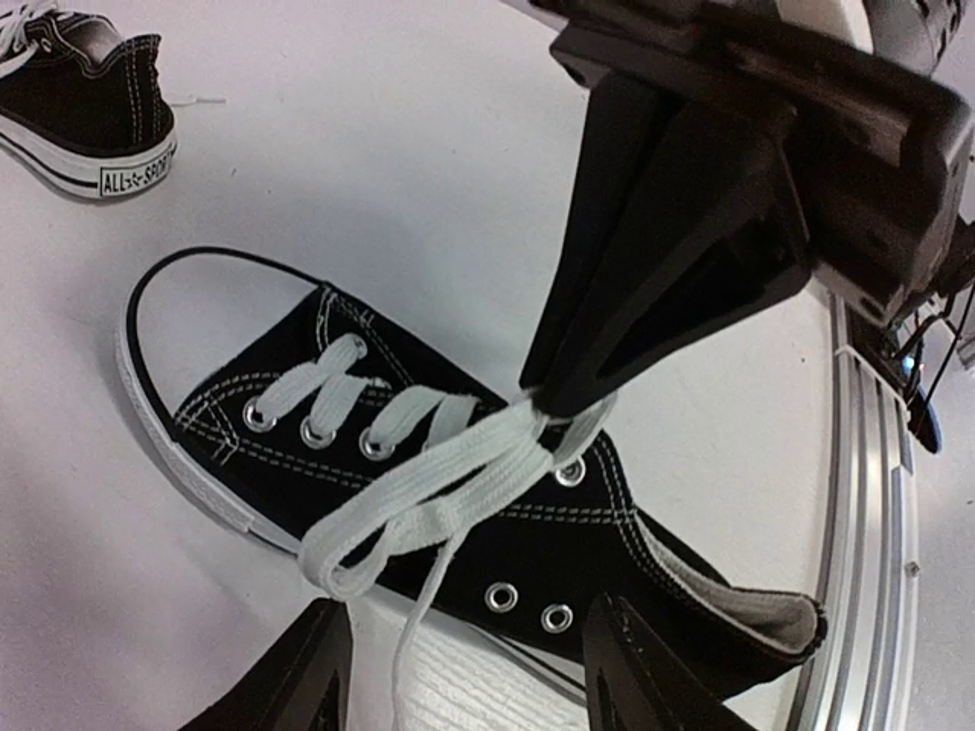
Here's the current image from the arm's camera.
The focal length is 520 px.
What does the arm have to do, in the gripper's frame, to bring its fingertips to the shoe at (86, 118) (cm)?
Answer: 17.3 centimeters left, then 11.0 centimeters up, then 13.5 centimeters forward
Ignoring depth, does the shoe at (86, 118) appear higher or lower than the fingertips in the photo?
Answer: higher
